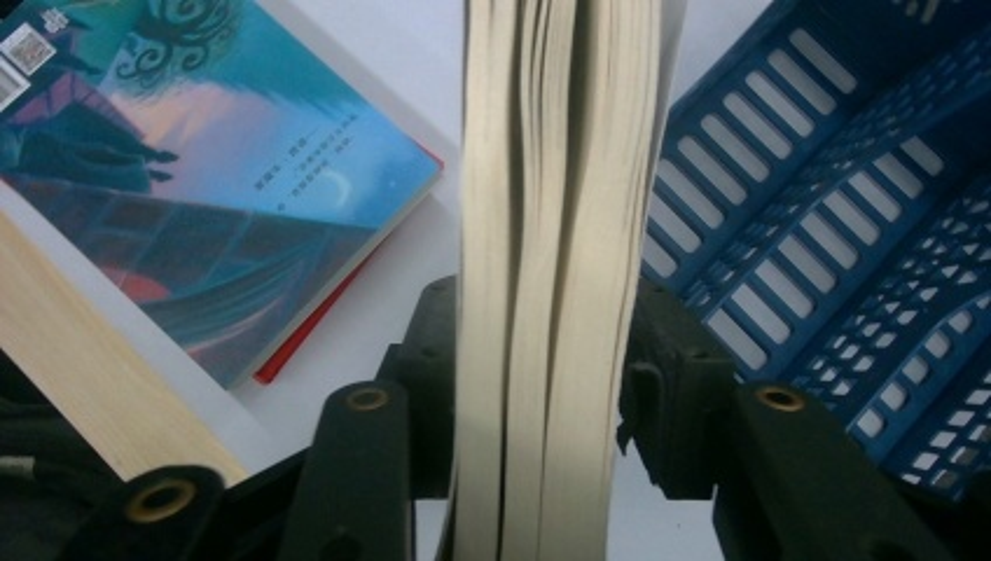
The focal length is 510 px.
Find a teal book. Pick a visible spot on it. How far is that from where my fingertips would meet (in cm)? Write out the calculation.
Where the fingertips would meet: pixel (534, 319), depth ≈ 11.2 cm
Teal book: pixel (211, 164), depth ≈ 28.0 cm
Forward = object depth - fingertip depth = 28.0 - 11.2 = 16.8 cm
Right of the fingertips ≈ -16.5 cm
Down from the fingertips ≈ -7.4 cm
Total distance = sqrt(forward^2 + right^2 + down^2) = sqrt(16.8^2 + (-16.5)^2 + (-7.4)^2) = 24.7 cm
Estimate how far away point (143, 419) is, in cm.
32.3
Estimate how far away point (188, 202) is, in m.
0.28
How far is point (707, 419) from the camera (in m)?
0.08
